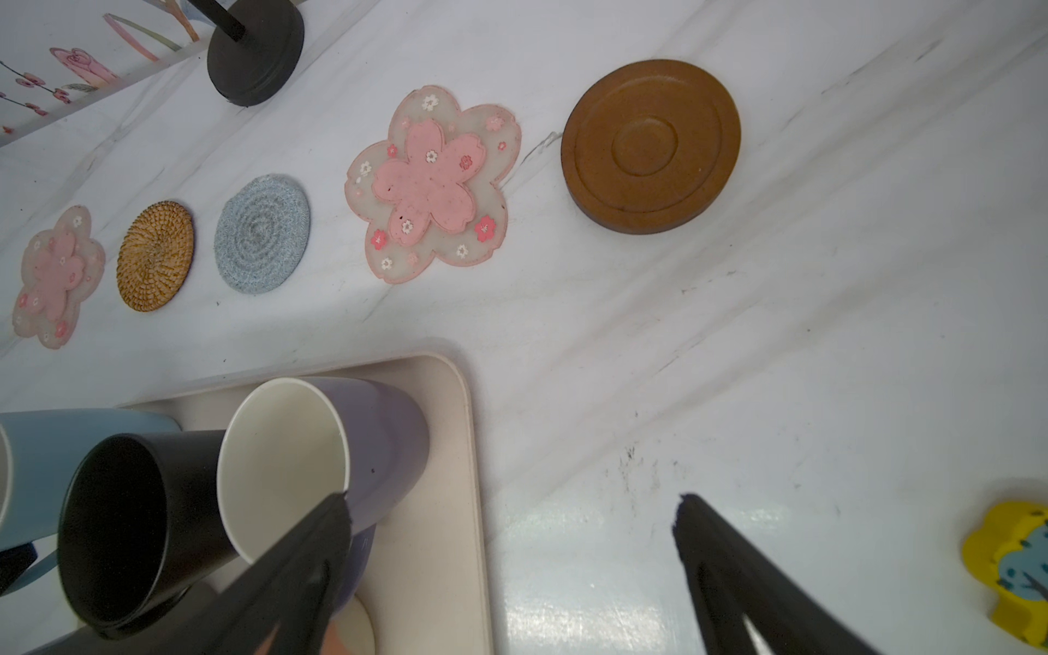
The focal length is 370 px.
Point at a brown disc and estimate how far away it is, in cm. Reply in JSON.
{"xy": [653, 135], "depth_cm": 24.0}
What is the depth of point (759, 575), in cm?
6.7
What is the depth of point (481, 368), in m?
0.256
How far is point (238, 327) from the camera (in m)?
0.329
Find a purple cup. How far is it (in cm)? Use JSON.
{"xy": [318, 435], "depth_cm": 25.0}
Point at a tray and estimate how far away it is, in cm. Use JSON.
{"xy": [423, 588], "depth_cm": 24.1}
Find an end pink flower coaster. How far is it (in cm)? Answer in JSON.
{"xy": [423, 192], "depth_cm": 29.1}
